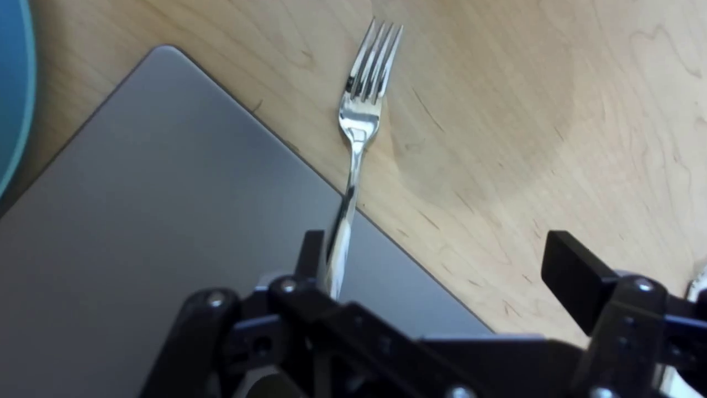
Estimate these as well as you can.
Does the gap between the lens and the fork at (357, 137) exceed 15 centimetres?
yep

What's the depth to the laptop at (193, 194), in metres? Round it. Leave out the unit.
0.20

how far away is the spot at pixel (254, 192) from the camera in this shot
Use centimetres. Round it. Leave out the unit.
21

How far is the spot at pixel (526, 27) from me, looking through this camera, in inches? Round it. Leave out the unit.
9

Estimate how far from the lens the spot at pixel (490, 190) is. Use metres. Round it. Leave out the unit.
0.27

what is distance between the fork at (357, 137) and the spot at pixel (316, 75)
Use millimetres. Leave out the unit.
40

